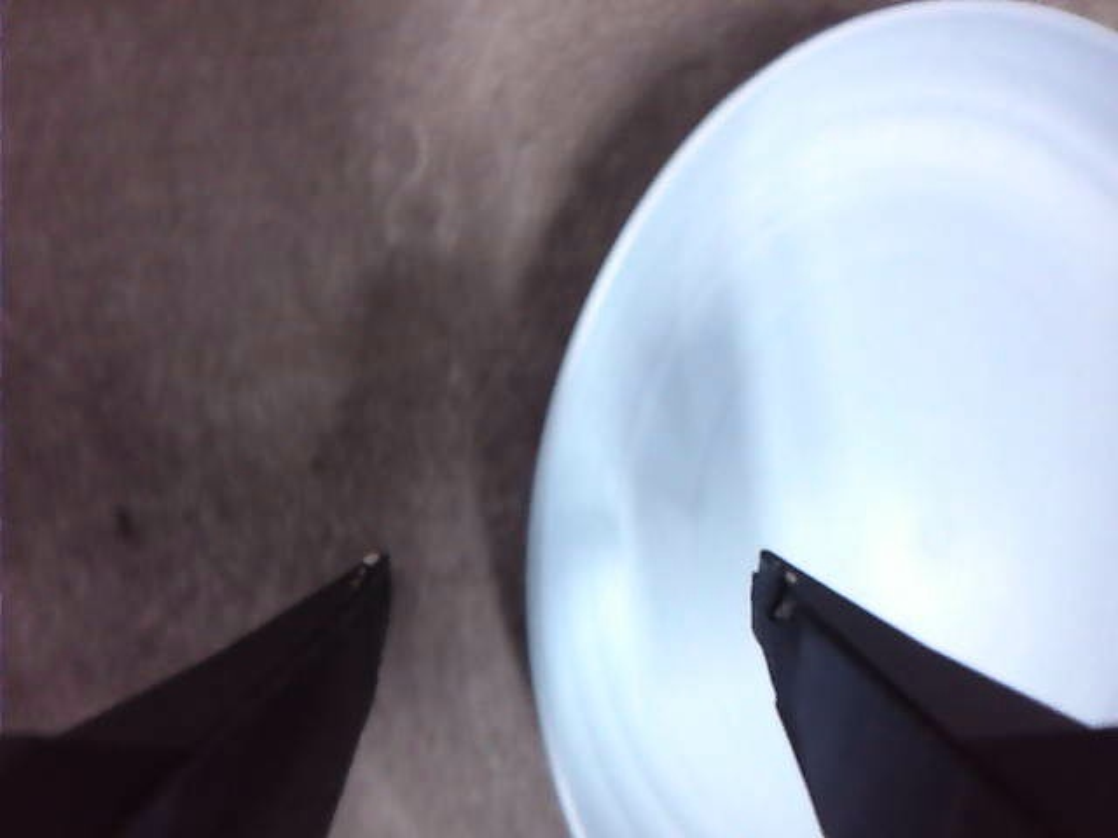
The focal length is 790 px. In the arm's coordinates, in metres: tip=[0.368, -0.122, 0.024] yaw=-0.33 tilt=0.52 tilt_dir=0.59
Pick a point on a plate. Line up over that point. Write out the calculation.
Plate: pixel (839, 400)
Going straight down, the gripper lands at: (557, 574)
Gap right in the image ≈ 0.061 m
Gap up in the image ≈ 0.031 m
Image right, in the arm's axes = (cos(yaw), sin(yaw)) = (cos(-0.33), sin(-0.33)) = (0.946, -0.324)
Image up, in the arm's axes = (-sin(yaw), cos(yaw)) = (0.324, 0.946)
Move = gap right * image right + gap up * image up = 0.061 * (0.946, -0.324) + 0.031 * (0.324, 0.946) = (0.068, 0.010) m
Target = tip + move = (0.368, -0.122) + (0.068, 0.010) = (0.436, -0.112) m
Length of the move = sqrt(0.068^2 + 0.010^2) = 0.069 m
Lined up before the move (within 0.02 m)? 0.069 >= 0.02, so no
